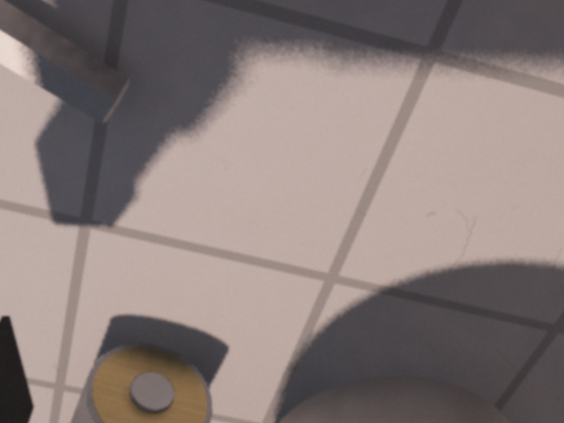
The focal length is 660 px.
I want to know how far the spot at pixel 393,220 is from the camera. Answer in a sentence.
From the viewpoint of this photo, the spot at pixel 393,220 is 123 millimeters away.
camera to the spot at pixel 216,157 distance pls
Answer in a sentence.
From the viewpoint of this photo, the spot at pixel 216,157 is 115 millimeters away.
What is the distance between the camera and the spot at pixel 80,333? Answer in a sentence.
The z-distance from the camera to the spot at pixel 80,333 is 140 millimeters.
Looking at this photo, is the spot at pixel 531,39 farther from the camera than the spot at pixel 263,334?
no
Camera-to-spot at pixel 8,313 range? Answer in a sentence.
From the viewpoint of this photo, the spot at pixel 8,313 is 137 millimeters away.
